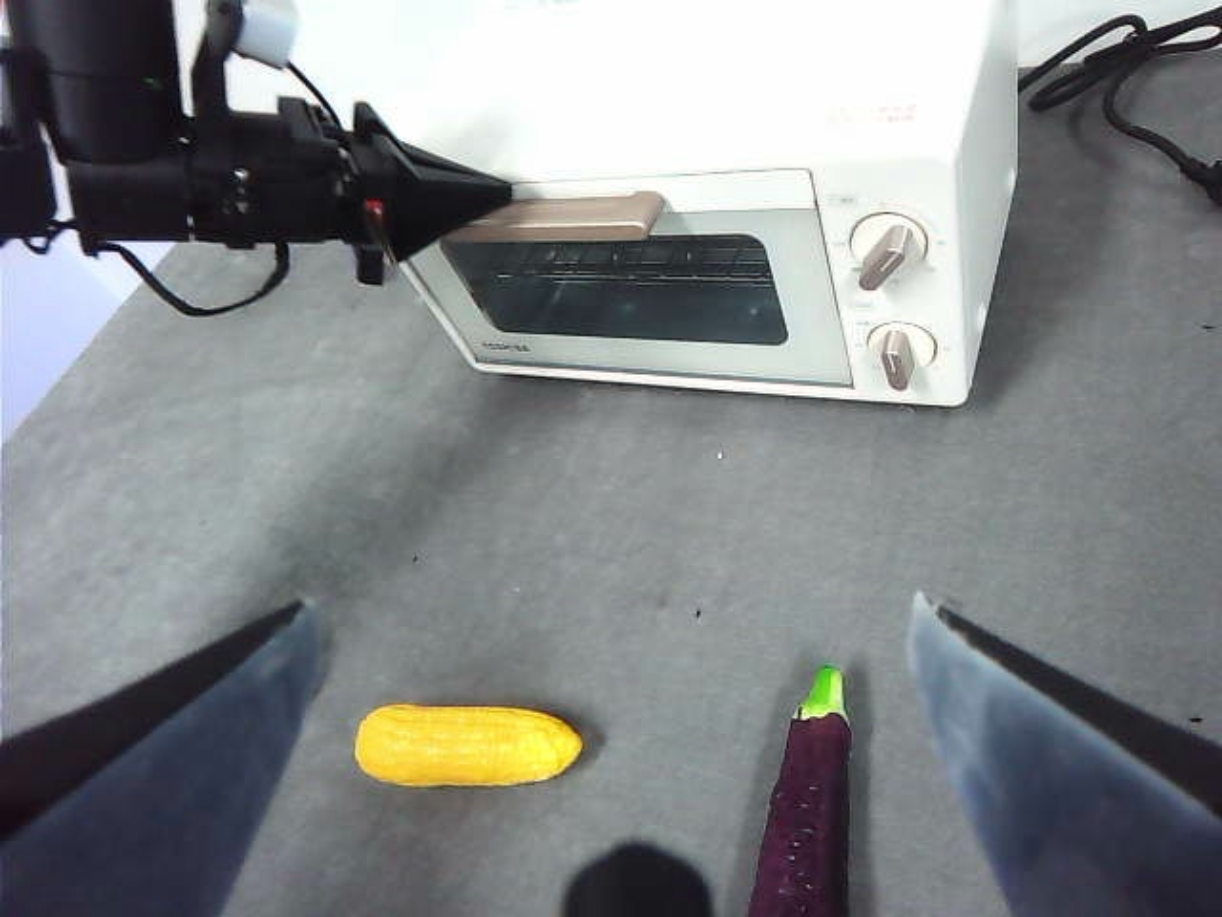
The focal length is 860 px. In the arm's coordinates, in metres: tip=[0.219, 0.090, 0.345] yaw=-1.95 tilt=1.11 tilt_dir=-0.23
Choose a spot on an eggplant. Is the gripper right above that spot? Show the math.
Eggplant: at (806, 828)
Spot straight below the gripper: below the picture
Error right in the picture ≈ 0.002 m
Error up in the picture ≈ 0.063 m
Picture right, in the arm's axes = (cos(yaw), sin(yaw)) = (cos(-1.95), sin(-1.95)) = (-0.370, -0.929)
Picture up, in the arm's axes = (-sin(yaw), cos(yaw)) = (0.929, -0.370)
Move = error right × picture right + error up × picture up = 0.002 × (-0.370, -0.929) + 0.063 × (0.929, -0.370) = (0.058, -0.025) m
Goal = tip + move = (0.219, 0.090) + (0.058, -0.025) = (0.277, 0.065) m
Distance to move = √(0.058² + (-0.025)²) = 0.063 m
Lined up (within 0.02 m)? 0.063 ≥ 0.02, so no
